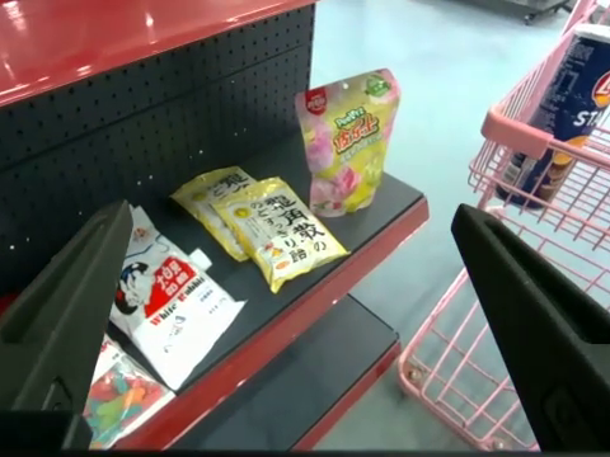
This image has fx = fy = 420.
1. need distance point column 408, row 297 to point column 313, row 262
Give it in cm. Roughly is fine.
66 cm
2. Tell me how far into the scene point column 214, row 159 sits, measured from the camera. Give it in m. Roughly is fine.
0.72 m
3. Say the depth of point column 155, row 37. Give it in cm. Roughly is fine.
20 cm
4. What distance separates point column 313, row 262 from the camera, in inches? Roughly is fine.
23 in
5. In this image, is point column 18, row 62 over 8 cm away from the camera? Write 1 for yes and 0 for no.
1
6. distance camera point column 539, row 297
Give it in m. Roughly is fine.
0.10 m
